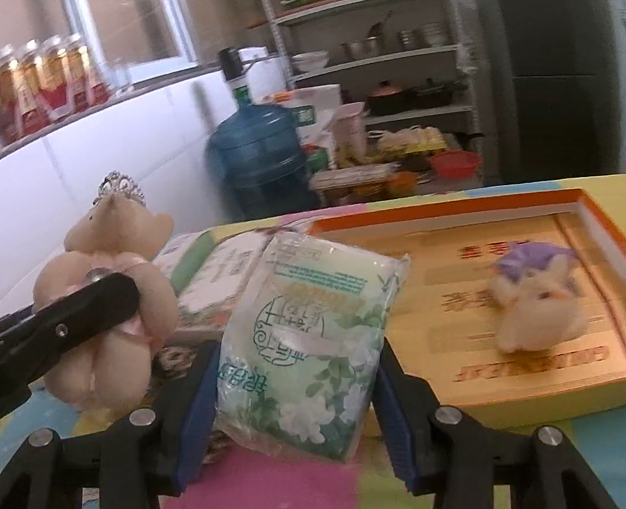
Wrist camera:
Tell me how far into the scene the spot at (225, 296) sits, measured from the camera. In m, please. 0.26 m
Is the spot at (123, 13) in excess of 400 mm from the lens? Yes
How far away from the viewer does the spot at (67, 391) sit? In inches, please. 4 in
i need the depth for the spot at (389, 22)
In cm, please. 180 cm
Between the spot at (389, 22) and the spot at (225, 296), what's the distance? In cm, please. 218 cm
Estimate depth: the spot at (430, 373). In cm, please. 22 cm
